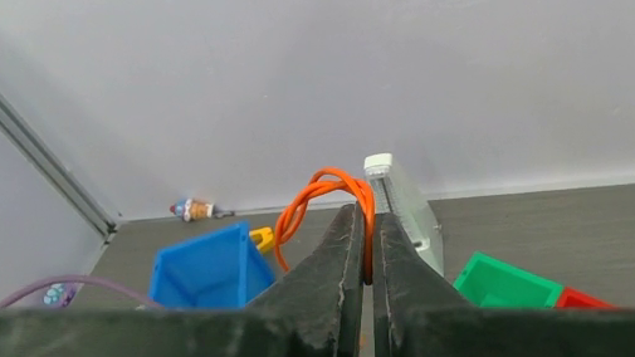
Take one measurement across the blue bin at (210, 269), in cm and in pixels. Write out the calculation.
True span ≈ 16.6 cm
Opposite edges: (150, 295), (262, 257)
Span in pixels = √((262 − 150)² + (295 − 257)²) = 118 px
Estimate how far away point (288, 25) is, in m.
0.756
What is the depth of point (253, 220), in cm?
100.5
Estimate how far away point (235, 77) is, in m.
0.832
